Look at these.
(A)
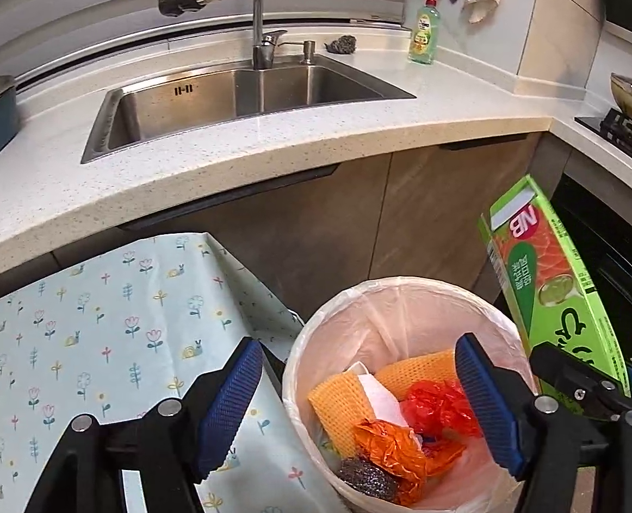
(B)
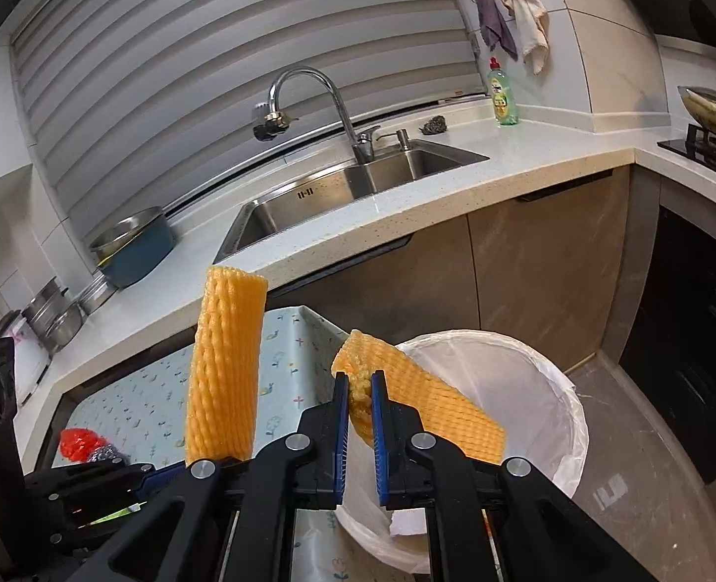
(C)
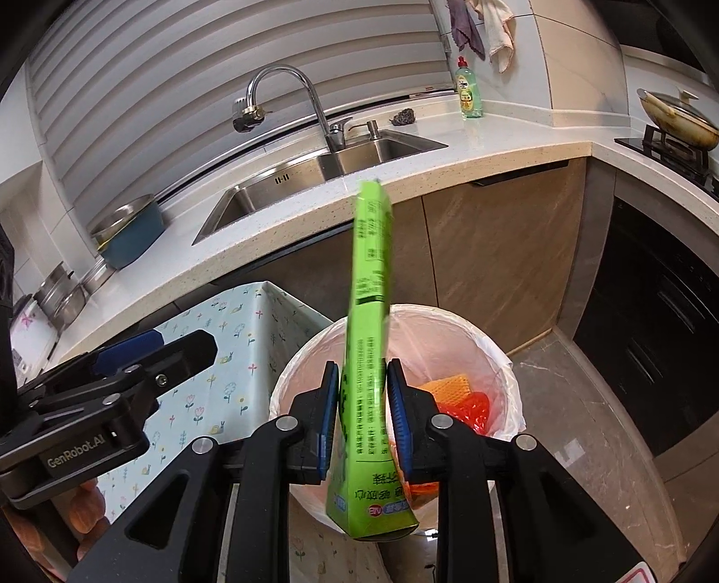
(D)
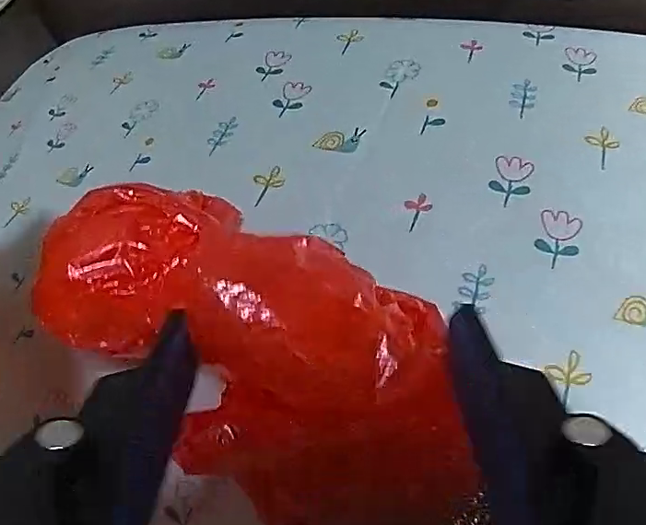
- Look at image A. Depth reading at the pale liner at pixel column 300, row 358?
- 27.9 cm
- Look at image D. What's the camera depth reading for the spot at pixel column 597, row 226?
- 18.1 cm
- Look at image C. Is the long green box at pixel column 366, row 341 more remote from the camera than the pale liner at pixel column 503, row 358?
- No
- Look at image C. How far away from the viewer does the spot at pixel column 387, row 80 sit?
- 76.9 cm
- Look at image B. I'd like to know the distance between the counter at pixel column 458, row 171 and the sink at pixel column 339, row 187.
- 44.3 cm
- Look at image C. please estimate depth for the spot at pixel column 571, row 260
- 67.8 cm
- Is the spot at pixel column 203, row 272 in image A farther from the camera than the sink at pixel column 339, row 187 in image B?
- No
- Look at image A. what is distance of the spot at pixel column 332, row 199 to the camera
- 49.4 cm
